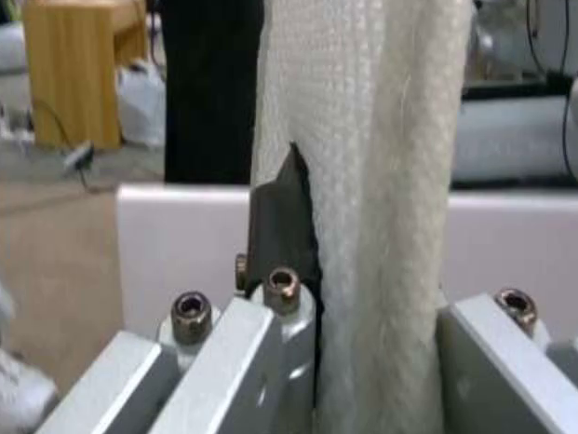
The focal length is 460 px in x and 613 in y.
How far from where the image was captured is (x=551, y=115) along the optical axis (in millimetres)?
1025

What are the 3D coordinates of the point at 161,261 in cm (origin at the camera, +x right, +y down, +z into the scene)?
(-15.8, 4.0, 56.3)

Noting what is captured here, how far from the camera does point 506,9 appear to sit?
127.5 cm

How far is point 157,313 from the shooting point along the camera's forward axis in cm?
58.1

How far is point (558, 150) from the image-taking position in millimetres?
1032

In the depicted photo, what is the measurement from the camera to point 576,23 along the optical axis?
1.056 meters

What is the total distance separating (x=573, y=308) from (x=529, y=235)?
11.3cm

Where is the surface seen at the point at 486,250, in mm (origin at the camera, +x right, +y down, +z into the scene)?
(252, 30, 587)

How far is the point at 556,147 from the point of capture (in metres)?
1.030

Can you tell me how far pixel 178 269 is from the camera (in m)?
0.569

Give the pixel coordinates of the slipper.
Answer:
(371,148)

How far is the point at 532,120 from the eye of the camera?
1024mm
